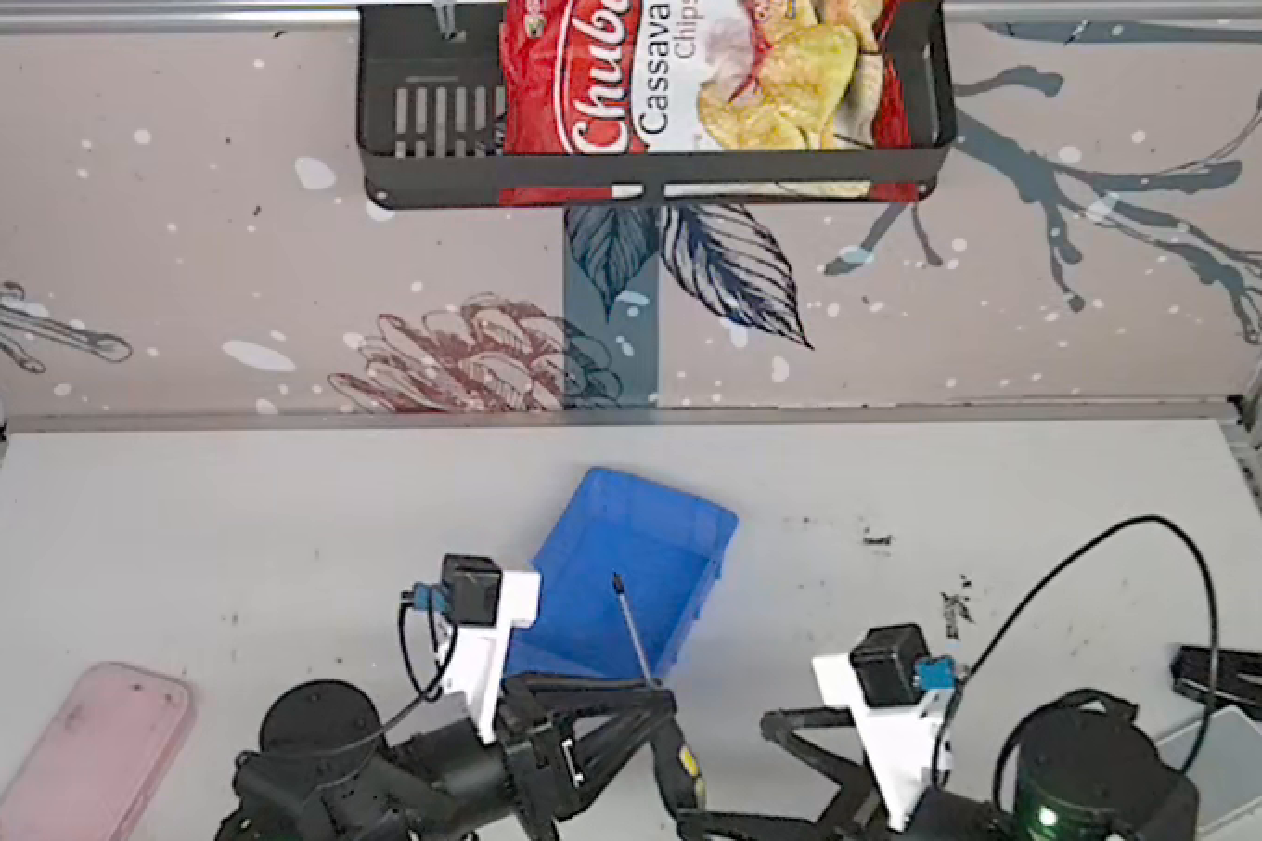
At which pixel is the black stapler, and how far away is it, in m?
(1259, 685), 1.021 m
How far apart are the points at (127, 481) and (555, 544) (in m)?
0.415
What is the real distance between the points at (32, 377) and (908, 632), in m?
0.908
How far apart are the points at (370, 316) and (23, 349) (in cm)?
31.7
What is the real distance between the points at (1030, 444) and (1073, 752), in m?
0.731
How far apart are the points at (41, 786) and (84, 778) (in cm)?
3.1
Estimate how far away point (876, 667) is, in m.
0.618
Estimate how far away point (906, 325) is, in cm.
121.3
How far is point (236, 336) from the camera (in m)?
1.219
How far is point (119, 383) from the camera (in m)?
1.244
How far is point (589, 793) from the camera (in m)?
0.714
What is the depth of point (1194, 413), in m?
1.263
